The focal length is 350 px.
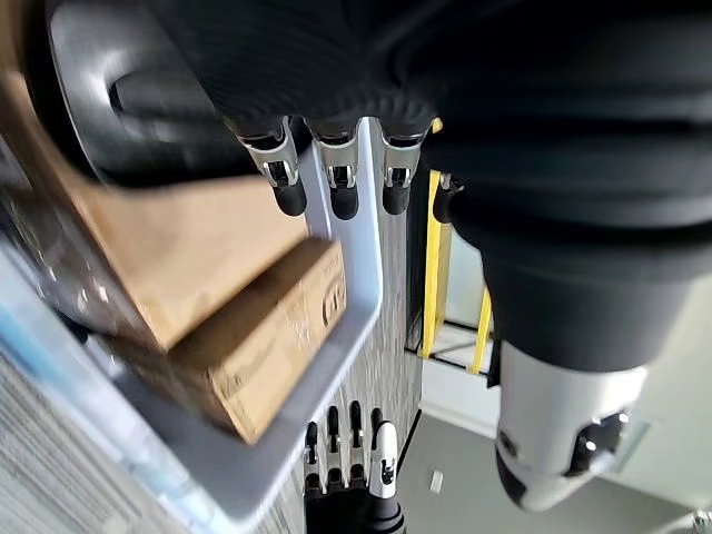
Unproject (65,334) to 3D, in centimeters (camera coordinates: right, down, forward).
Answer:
(-13.7, 2.2, 16.0)

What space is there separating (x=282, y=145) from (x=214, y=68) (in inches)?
2.21

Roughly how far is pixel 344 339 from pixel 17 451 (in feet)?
1.36

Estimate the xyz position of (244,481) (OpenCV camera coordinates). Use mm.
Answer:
(-124, 201, 362)

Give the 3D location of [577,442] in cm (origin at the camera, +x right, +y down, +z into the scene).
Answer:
(4.5, 3.3, 7.3)

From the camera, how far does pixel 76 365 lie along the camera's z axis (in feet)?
0.54

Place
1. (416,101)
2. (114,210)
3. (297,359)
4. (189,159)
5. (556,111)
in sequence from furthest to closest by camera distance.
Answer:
1. (297,359)
2. (189,159)
3. (114,210)
4. (416,101)
5. (556,111)

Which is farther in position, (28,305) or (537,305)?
(28,305)

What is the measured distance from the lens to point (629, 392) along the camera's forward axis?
0.07 metres

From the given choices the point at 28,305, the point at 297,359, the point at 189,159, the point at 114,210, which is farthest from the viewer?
the point at 297,359

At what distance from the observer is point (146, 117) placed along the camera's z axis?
0.819 feet

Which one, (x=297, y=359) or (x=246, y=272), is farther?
(x=297, y=359)

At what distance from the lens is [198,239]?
31.8 cm

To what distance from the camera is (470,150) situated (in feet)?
0.19

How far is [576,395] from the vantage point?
0.220ft

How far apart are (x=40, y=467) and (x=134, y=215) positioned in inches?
16.07

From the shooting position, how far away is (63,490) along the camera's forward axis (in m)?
0.47

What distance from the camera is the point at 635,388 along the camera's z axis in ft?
0.22

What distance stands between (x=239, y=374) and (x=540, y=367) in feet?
1.10

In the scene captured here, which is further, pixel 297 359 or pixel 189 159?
pixel 297 359

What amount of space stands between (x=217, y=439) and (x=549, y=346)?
415mm

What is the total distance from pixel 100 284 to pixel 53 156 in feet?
0.35

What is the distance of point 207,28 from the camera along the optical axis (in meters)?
0.06
